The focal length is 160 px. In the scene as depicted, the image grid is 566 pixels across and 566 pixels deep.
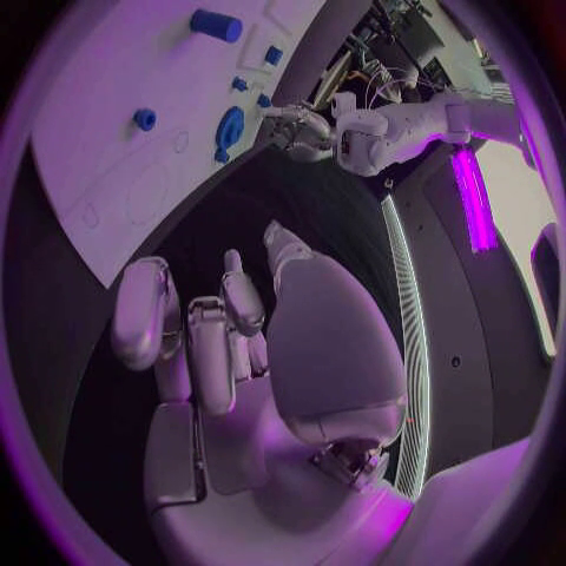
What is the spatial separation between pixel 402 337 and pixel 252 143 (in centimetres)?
170.9

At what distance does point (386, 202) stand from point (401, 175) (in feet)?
1.694

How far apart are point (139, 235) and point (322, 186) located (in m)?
1.385

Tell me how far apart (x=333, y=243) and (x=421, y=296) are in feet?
3.889

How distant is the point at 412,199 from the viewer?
183.5 cm

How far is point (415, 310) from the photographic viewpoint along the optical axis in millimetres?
1229

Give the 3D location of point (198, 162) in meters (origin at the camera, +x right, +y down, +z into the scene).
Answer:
(-0.123, -0.148, 0.198)

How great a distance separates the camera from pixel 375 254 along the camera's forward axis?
1.461 m

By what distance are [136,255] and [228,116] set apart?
0.210 m

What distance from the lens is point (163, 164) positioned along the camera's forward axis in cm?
13.4

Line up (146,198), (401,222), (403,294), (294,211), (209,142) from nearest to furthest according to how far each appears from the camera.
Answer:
(146,198) < (209,142) < (294,211) < (403,294) < (401,222)

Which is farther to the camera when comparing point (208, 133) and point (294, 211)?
point (294, 211)

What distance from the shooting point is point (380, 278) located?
1333mm

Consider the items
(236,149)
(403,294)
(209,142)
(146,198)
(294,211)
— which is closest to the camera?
(146,198)

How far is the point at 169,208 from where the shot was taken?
19.4cm

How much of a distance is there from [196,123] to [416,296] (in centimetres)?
194.8

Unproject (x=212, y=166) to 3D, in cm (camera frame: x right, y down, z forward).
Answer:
(-12.1, -17.1, 24.6)

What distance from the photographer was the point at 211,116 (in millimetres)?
156

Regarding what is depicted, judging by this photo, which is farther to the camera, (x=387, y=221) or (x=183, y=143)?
(x=387, y=221)

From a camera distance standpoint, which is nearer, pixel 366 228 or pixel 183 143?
pixel 183 143

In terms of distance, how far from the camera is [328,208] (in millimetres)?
1179

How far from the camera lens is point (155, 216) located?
0.171m

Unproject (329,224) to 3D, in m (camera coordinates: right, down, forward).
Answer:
(0.373, -0.345, 1.103)
